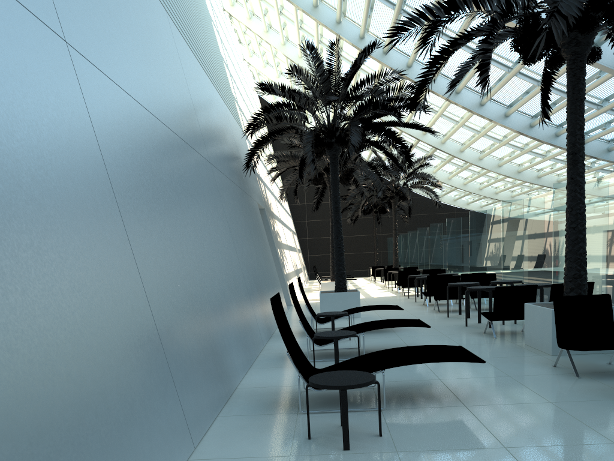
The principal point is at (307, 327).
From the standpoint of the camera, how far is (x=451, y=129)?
906 inches

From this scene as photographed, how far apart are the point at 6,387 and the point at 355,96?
11.3 metres

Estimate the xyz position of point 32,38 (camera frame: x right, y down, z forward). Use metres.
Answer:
(-1.77, -1.86, 3.37)

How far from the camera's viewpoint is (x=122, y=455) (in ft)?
10.0

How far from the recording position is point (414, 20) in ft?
23.6

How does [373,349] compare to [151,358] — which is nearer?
[151,358]

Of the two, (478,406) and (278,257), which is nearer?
(478,406)

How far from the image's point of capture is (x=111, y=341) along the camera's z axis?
3.31m

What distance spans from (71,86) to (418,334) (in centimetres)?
738

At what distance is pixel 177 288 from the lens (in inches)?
198

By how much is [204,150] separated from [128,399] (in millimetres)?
6339

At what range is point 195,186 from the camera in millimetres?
7127

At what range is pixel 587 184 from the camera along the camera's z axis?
9.42 metres

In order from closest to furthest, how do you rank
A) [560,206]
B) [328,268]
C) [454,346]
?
[454,346]
[560,206]
[328,268]

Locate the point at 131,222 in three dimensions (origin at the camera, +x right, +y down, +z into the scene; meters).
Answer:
(-1.43, -0.86, 4.25)

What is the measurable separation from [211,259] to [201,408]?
2.72 m

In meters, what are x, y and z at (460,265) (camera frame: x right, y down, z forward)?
(5.38, -2.20, 18.29)

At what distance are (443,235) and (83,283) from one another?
19.3 metres

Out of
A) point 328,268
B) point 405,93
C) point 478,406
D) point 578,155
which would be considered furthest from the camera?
point 328,268

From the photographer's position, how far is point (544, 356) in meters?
7.23

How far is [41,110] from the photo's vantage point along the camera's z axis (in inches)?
126

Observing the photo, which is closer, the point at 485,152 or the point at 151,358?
the point at 151,358

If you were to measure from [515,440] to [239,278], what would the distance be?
556 cm
